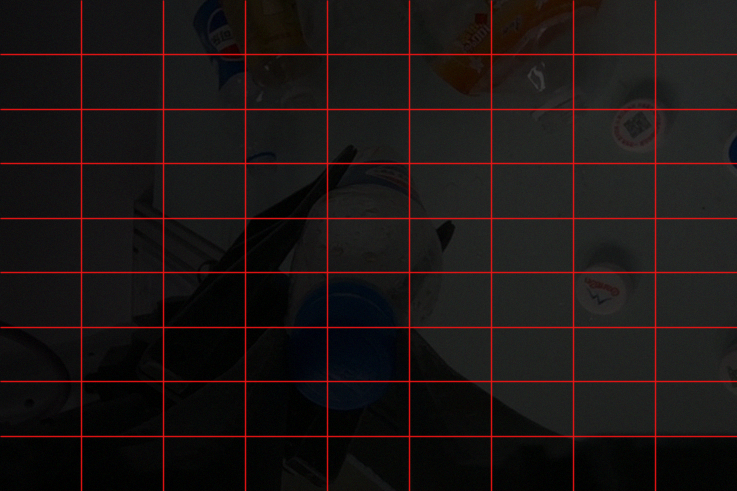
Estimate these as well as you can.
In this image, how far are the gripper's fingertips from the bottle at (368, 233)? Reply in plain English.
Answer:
Close to 1.6 inches.
